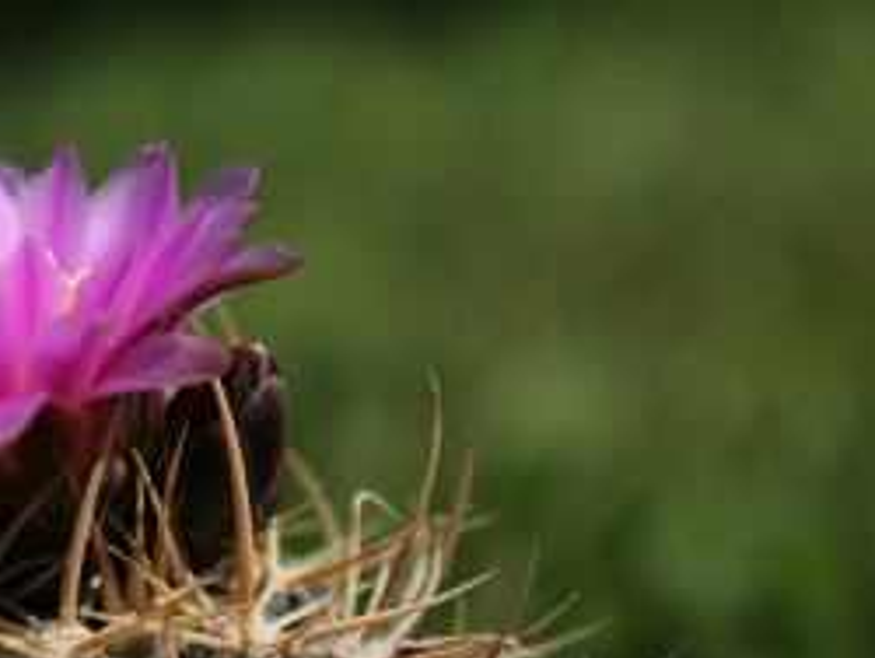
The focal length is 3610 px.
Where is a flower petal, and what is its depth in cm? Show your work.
Position in the image: (127, 229)
Opposite edges: (89, 309), (162, 148)
Apparent span = sqrt((162 - 89)^2 + (309 - 148)^2) = 177 px
Actual span ≈ 1.2 cm
Depth = focal length * actual span / apparent span = 3610 * 1.2 / 177 = 24.5 cm
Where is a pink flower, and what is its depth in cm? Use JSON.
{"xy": [15, 288], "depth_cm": 24.6}
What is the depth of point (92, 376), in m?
0.25
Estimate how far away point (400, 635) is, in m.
0.26
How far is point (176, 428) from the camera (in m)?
0.26
